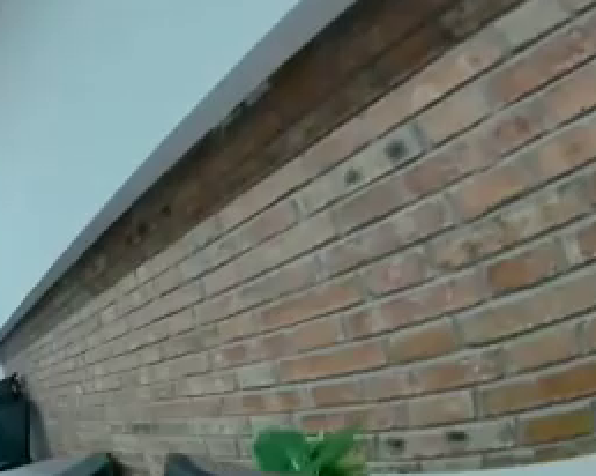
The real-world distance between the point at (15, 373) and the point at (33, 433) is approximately 49.4 cm.
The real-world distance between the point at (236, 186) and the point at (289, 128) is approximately 17.1 cm.
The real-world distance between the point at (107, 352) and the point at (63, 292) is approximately 40.2 cm.
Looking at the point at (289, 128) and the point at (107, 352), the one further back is the point at (107, 352).
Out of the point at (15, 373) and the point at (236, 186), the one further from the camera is the point at (15, 373).
